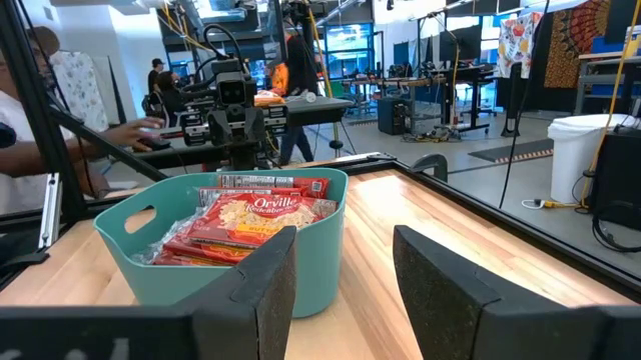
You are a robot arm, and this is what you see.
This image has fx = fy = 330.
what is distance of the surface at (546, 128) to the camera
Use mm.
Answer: ~4312mm
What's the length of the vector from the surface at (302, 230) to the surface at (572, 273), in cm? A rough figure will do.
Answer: ~33cm
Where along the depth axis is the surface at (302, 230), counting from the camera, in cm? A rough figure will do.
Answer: ~30cm
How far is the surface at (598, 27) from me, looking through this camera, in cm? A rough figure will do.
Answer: ~429cm
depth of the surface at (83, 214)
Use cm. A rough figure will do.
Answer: ~68cm
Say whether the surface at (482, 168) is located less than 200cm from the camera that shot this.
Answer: no
